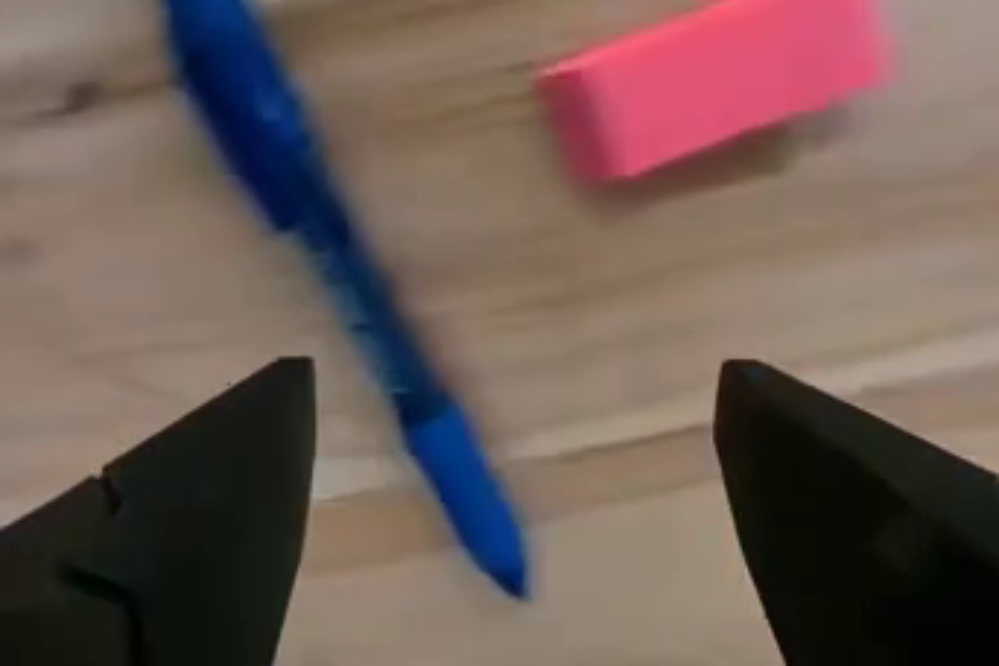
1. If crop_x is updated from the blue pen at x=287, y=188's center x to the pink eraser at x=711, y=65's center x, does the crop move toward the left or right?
right
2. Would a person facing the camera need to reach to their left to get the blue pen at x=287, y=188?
no
